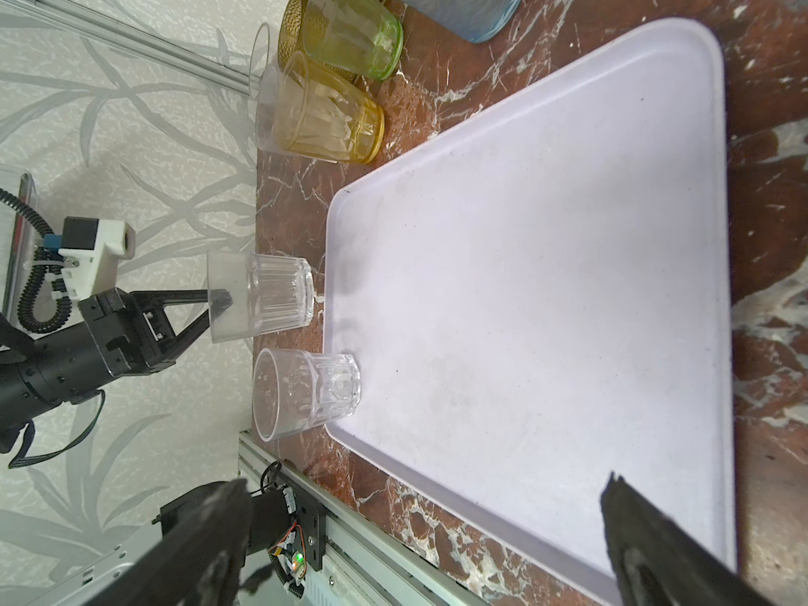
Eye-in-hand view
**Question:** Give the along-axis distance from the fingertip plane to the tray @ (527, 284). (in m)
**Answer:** I'd say 0.147 metres.

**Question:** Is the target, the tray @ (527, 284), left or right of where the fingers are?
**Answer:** Right for the tray @ (527, 284).

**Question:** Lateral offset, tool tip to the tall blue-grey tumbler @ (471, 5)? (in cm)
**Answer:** Maybe 3.8 centimetres to the right.

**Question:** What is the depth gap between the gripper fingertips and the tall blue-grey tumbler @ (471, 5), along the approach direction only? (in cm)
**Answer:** Still 23.5 centimetres.

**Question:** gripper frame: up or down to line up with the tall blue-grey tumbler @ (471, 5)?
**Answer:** It's up.

